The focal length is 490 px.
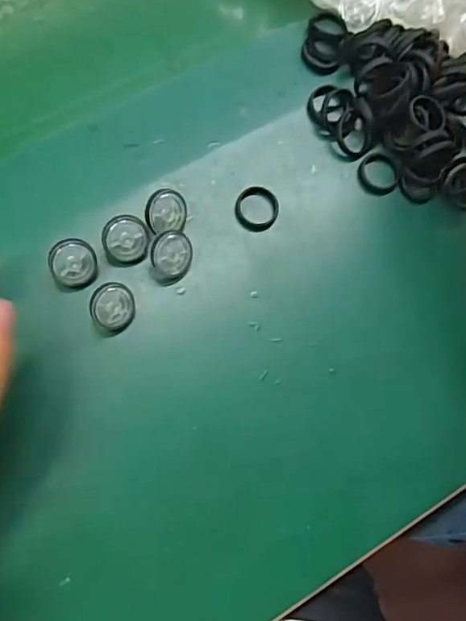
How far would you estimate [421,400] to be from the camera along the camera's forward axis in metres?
0.30

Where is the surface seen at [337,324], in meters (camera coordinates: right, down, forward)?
(0.063, 0.011, 0.304)

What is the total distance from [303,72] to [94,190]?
0.489ft

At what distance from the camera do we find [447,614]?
0.85 m

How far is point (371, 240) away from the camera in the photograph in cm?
32.0

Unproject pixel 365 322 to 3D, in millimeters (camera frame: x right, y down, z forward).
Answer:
(81, 10, 308)

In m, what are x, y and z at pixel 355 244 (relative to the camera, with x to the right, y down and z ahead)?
(0.075, -0.037, 0.317)

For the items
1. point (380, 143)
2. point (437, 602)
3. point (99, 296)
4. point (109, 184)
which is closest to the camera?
point (99, 296)

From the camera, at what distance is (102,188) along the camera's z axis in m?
0.30

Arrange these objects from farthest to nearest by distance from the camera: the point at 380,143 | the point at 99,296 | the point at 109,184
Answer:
1. the point at 380,143
2. the point at 109,184
3. the point at 99,296

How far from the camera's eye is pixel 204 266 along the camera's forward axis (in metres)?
0.30

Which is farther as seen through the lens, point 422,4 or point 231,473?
point 422,4

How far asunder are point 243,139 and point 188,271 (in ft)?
0.29

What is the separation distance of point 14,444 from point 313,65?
0.939 feet

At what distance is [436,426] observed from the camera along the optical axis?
29.3 centimetres

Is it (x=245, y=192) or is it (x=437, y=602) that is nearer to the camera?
(x=245, y=192)

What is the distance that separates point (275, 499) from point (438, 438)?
106 mm

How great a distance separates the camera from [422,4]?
32.0cm

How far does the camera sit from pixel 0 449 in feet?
0.82

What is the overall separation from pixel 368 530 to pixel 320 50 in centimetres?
29.2

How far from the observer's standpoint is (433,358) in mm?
302

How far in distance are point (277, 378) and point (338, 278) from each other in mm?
73

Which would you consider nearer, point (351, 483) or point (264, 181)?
point (351, 483)
